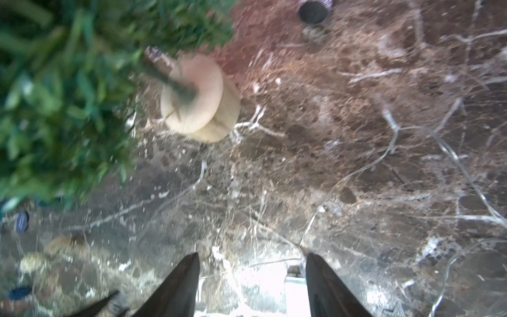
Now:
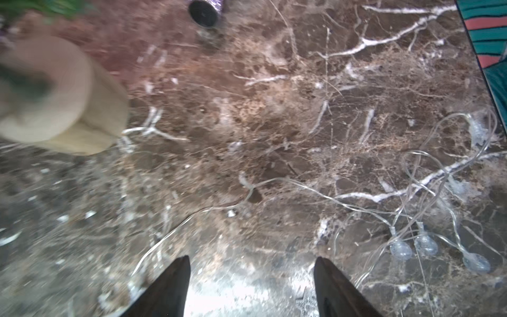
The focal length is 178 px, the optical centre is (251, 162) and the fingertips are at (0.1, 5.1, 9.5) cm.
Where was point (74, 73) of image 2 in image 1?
[211, 83]
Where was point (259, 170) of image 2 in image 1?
[356, 171]
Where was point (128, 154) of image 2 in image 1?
[237, 144]
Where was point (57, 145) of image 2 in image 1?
[196, 135]
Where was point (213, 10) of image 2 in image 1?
[324, 7]
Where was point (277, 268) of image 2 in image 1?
[365, 272]
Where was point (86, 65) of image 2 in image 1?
[219, 76]
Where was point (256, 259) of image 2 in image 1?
[343, 257]
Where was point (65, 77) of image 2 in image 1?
[205, 85]
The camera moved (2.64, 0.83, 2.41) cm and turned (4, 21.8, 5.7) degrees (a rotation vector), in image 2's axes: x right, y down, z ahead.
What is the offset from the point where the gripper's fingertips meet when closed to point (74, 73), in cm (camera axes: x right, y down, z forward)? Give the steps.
Match in image 1: (211, 83)
Lens distortion: small
With the camera's turn undone = (211, 83) rotated by (-4, -21.8, -5.7) degrees = (123, 93)
Disparity in x = 123 − 74 = 49 px
Pixels from centre = 123 − 251 = -128 px
Depth = (focal length × move right − pixels from centre × move ahead) ÷ disparity = (178 × 2.64 − (-128) × 2.41) ÷ 49 = (469.92 − (-308.48)) ÷ 49 = 778.4 ÷ 49 = 15.9 cm
Right of the camera ≈ -15.9 cm
Down from the camera ≈ -7.5 cm
Offset = (right, down, depth) − fingertips = (-15.9, -7.5, 15.9) − (0.1, 5.1, 9.5) = (-16.0, -12.6, 6.4) cm
Between the fingers? no
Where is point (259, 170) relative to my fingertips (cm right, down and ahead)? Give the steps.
Match in image 1: (356, 171)
Lens distortion: small
With the camera's turn undone = (356, 171) rotated by (-4, -21.8, -5.7) degrees = (280, 176)
Disparity in x = 280 − 259 = 21 px
Pixels from centre = 280 − 251 = 29 px
Depth = (focal length × move right − pixels from centre × move ahead) ÷ disparity = (178 × 2.64 − 29 × 2.41) ÷ 21 = (469.92 − 69.89) ÷ 21 = 400.03 ÷ 21 = 19.0 cm
Right of the camera ≈ 0.9 cm
Down from the camera ≈ 0.7 cm
Offset = (right, down, depth) − fingertips = (0.9, 0.7, 19.0) − (0.1, 5.1, 9.5) = (0.8, -4.4, 9.5) cm
Between the fingers? no
